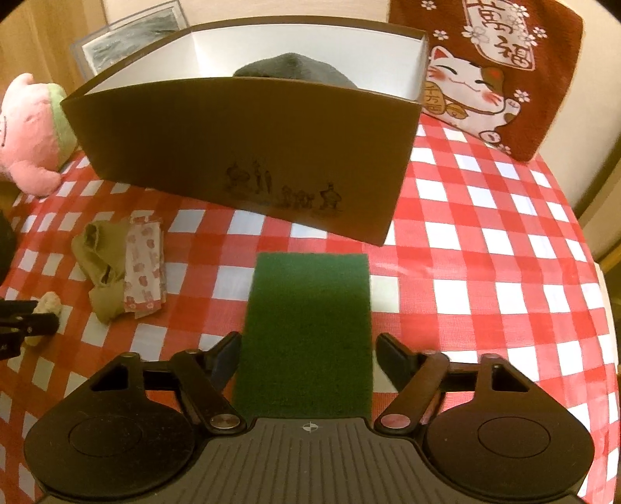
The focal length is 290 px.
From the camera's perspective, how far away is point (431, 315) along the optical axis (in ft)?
0.604

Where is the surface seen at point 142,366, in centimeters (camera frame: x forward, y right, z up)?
(7.7, -5.3, -3.1)

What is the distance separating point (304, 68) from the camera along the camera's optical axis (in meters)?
0.238

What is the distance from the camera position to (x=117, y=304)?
0.598 ft

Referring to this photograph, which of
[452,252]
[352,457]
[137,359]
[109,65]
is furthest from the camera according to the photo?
[109,65]

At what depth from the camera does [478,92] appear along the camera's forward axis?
0.251 metres

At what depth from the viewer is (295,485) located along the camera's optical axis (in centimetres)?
3.9

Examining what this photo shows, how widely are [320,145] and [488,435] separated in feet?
0.505

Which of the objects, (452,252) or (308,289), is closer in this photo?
(308,289)

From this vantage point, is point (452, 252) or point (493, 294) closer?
point (493, 294)

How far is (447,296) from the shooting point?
0.191 meters

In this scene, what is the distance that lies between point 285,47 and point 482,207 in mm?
314

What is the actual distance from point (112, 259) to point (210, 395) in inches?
7.48

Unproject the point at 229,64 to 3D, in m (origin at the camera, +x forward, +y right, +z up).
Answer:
(0.346, -0.122, 0.306)

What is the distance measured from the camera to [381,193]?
168mm

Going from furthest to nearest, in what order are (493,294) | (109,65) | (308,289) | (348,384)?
1. (109,65)
2. (493,294)
3. (308,289)
4. (348,384)

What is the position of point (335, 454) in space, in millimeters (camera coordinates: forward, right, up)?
(48, 5, -36)

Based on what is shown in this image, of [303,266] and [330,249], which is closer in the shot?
[303,266]

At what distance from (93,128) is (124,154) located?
4.8 centimetres

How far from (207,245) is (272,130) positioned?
4.21 inches

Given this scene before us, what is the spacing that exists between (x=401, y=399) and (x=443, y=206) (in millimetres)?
213

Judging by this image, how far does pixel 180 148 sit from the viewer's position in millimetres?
191

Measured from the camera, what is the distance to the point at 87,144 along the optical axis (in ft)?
0.728
